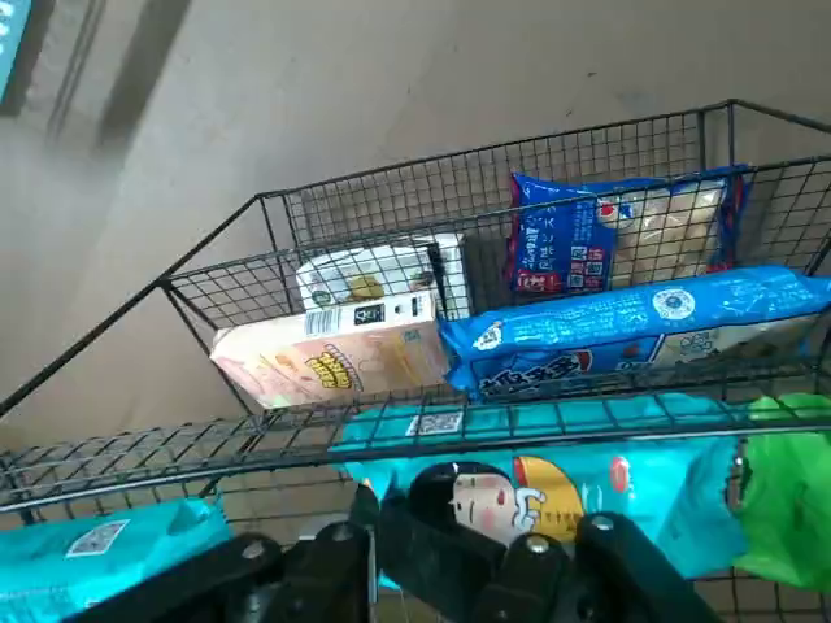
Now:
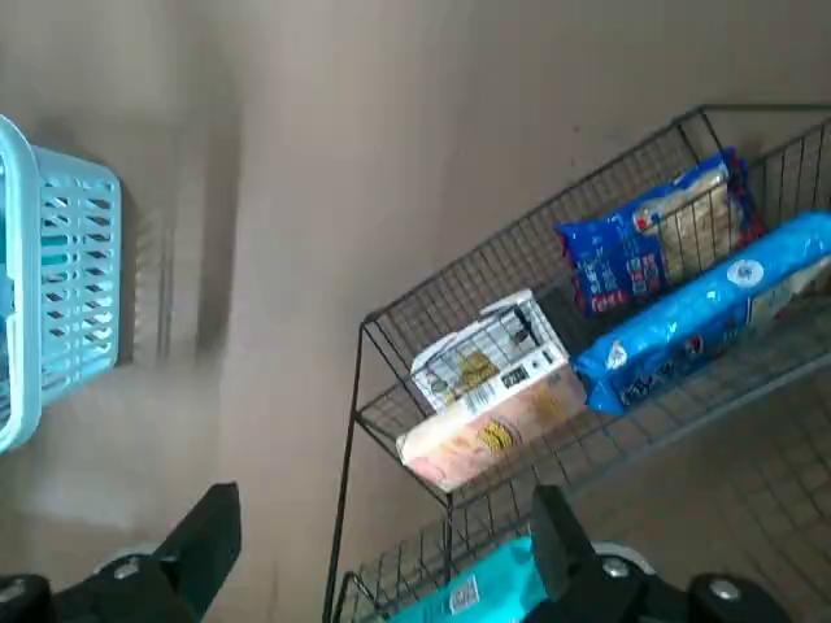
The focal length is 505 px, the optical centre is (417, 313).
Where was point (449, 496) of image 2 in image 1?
[266, 414]
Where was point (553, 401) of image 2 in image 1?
[407, 359]
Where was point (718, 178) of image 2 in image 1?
[712, 195]
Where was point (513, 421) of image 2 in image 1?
[354, 362]
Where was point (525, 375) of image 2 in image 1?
[381, 317]
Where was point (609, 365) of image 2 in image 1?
[476, 344]
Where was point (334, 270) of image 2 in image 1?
[262, 125]
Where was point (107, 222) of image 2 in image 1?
out of view
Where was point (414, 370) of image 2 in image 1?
[303, 269]
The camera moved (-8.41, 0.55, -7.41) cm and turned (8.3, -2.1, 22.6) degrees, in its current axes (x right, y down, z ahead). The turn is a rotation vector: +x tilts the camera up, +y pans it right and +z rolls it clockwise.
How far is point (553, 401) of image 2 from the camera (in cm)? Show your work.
In image 1: (407, 359)
Lens distortion: small
With the camera's turn undone = (407, 359) rotated by (-8.3, 2.1, -22.6) degrees = (458, 429)
Parallax in x = 458 - 553 = -95 px
Pixels from centre = 458 - 417 = 41 px
Depth = (focal length * move right - pixels from centre * move ahead) / parallax = (505 * (-8.41) - 41 * (-7.41)) / (-95) = (-4247.05 - (-303.81)) / (-95) = -3943.24 / (-95) = 41.5 cm
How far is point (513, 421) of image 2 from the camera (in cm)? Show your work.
In image 1: (354, 362)
Lens distortion: small
With the camera's turn undone = (354, 362) rotated by (-8.3, 2.1, -22.6) degrees = (409, 453)
Parallax in x = 409 - 513 = -104 px
Pixels from centre = 409 - 417 = -8 px
Depth = (focal length * move right - pixels from centre * move ahead) / parallax = (505 * (-8.41) - (-8) * (-7.41)) / (-104) = (-4247.05 - 59.28) / (-104) = -4306.33 / (-104) = 41.4 cm
